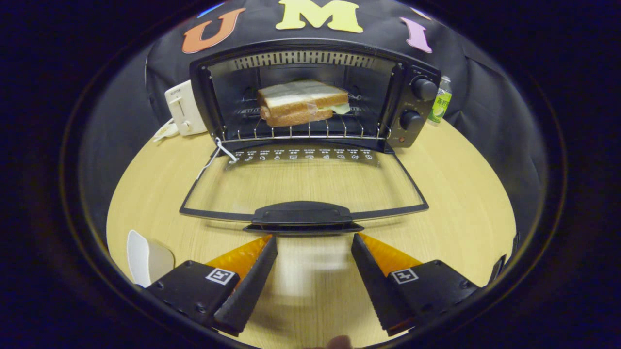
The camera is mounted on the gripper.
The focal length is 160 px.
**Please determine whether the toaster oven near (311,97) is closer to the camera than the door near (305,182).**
yes

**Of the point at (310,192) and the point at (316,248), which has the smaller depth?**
the point at (316,248)

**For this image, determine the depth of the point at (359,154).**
around 23.4 cm

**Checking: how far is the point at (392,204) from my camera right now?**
around 17.5 cm

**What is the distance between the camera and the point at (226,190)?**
around 18.5 cm

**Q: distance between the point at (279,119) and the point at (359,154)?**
around 13.5 cm

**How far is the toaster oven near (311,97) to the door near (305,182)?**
around 12.2 cm

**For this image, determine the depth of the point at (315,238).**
around 15.3 cm

